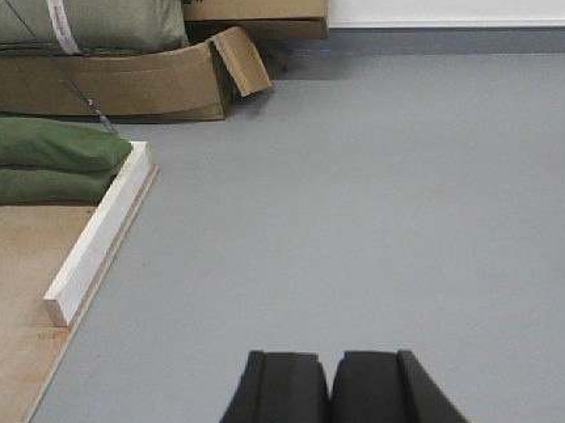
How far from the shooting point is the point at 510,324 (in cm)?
135.0

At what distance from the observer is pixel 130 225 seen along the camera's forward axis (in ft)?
5.683

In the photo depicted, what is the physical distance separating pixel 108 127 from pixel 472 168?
1117mm

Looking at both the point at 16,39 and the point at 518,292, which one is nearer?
the point at 518,292

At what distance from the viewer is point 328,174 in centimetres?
187.8

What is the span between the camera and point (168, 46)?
2.045 meters

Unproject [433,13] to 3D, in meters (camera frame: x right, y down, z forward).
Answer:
(0.572, -0.752, 2.464)

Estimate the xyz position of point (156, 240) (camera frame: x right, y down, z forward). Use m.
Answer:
(-0.316, 0.074, 1.675)

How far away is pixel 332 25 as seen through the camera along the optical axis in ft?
8.309

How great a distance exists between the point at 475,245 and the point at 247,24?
115.2 centimetres

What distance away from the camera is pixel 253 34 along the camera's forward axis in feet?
7.624

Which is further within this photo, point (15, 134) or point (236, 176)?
point (236, 176)

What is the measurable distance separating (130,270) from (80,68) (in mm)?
815

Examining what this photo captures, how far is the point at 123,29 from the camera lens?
198.5 cm

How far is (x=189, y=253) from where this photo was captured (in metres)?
1.621

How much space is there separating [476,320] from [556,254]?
31.6cm

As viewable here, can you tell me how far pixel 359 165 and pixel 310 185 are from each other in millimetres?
175

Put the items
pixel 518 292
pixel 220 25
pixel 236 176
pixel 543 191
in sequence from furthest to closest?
pixel 220 25 → pixel 236 176 → pixel 543 191 → pixel 518 292

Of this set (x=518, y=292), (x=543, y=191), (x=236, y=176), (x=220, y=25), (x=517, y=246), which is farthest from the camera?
(x=220, y=25)

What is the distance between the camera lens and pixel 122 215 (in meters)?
1.702

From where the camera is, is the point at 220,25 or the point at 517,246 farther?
the point at 220,25

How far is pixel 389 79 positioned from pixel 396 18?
278 millimetres

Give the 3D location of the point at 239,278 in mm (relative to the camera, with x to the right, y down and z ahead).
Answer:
(-101, 157, 1534)
